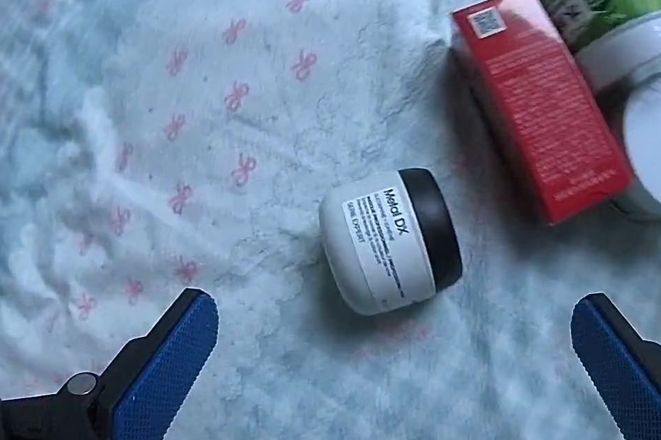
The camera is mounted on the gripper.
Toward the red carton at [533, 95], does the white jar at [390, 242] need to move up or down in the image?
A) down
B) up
B
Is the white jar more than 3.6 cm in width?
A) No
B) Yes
B
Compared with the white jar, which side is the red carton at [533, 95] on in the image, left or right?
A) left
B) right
B
